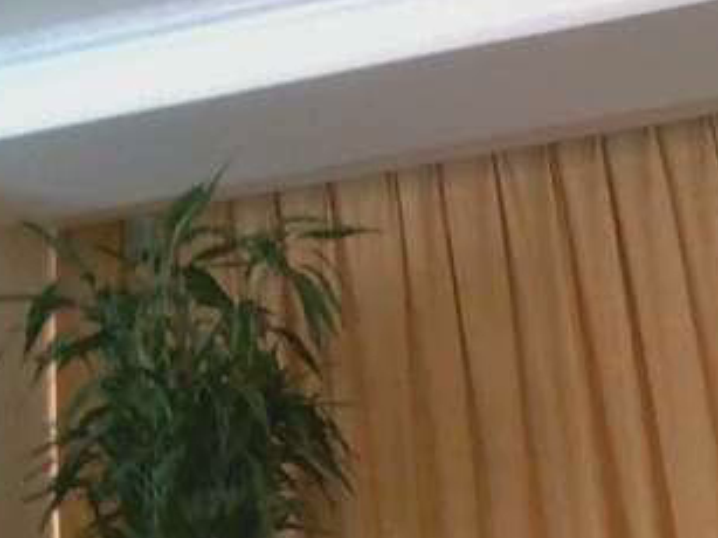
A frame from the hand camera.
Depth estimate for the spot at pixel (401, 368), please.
288.7 cm

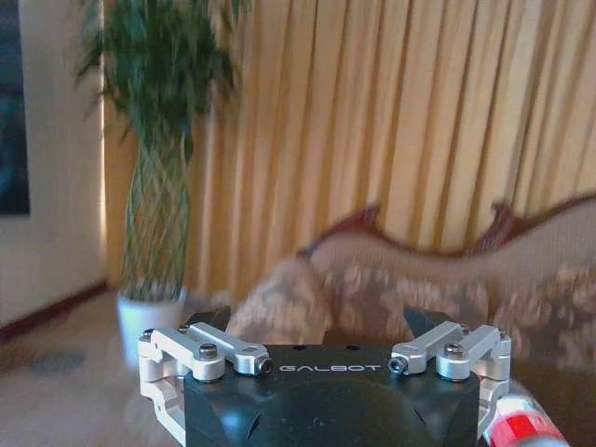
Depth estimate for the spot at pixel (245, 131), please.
232.2 cm

